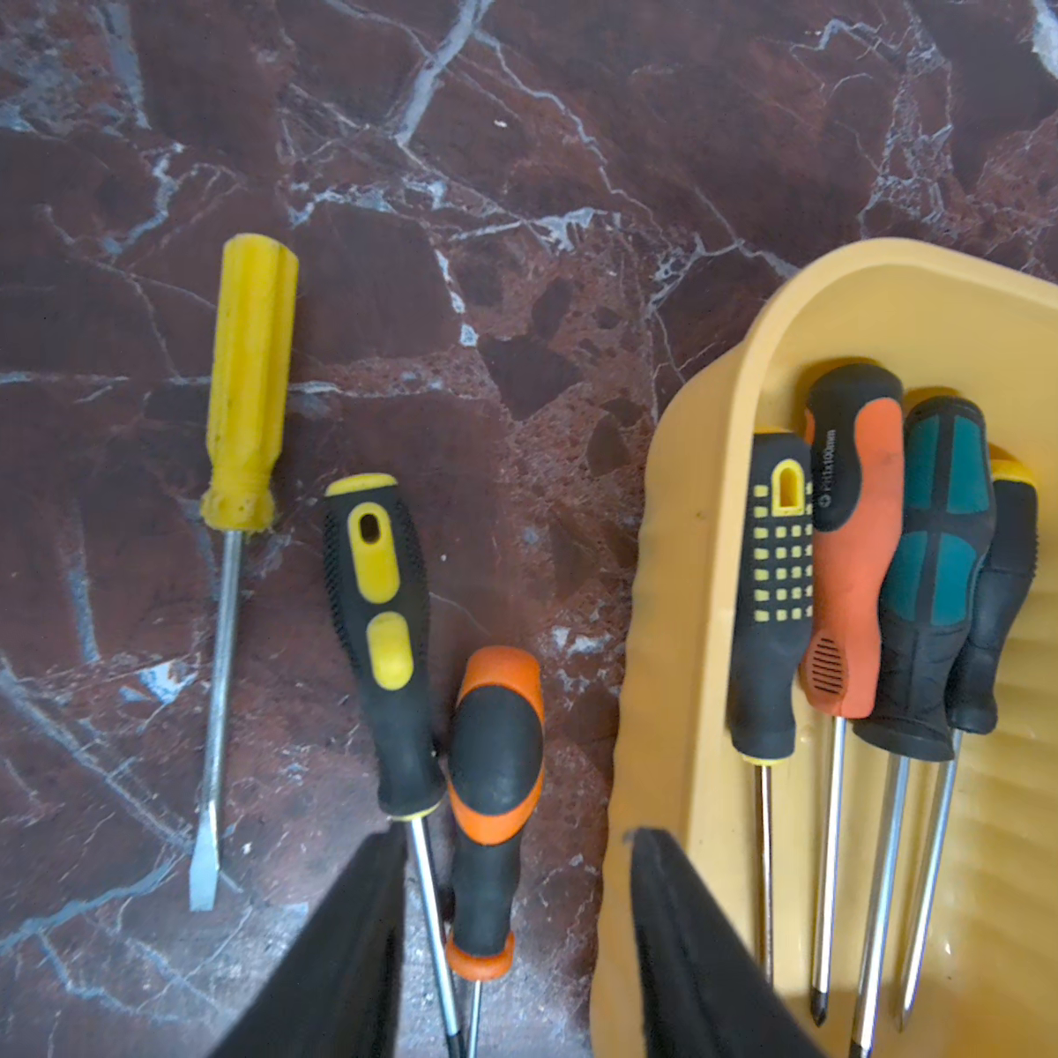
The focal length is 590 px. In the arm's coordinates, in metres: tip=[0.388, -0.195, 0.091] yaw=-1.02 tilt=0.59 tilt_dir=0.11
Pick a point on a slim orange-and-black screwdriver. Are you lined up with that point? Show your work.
Slim orange-and-black screwdriver: pixel (495, 778)
Spot straight below the gripper: (450, 747)
Gap right in the picture ≈ 0.010 m
Gap up in the picture ≈ -0.006 m
Picture right, in the arm's axes = (cos(yaw), sin(yaw)) = (cos(-1.02), sin(-1.02)) = (0.523, -0.852)
Picture up, in the arm's axes = (-sin(yaw), cos(yaw)) = (0.852, 0.523)
Move = gap right × picture right + gap up × picture up = 0.010 × (0.523, -0.852) + (-0.006) × (0.852, 0.523) = (0.000, -0.012) m
Goal = tip + move = (0.388, -0.195) + (0.000, -0.012) = (0.388, -0.207) m
Length of the move = √(0.000² + (-0.012)²) = 0.012 m
Lined up (within 0.02 m)? 0.012 < 0.02, so yes
